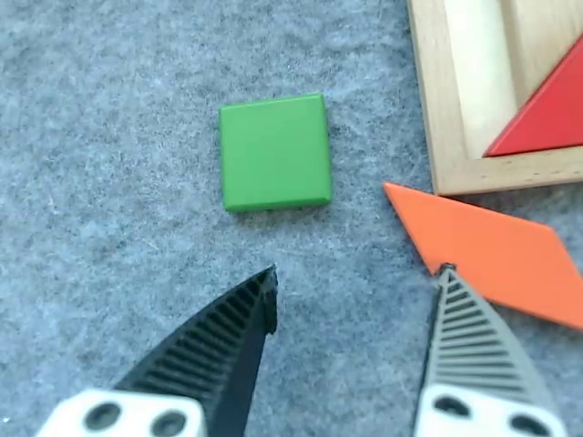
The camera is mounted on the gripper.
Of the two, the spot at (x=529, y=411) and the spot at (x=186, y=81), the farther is the spot at (x=186, y=81).
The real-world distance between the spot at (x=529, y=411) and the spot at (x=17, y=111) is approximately 182 millimeters.
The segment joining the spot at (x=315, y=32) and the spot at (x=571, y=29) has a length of 79 millimeters.
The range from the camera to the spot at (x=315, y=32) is 140 millimeters.
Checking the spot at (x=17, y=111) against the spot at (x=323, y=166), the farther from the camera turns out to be the spot at (x=17, y=111).
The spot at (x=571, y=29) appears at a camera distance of 124 millimeters.
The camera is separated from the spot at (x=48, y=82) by 153 millimeters.
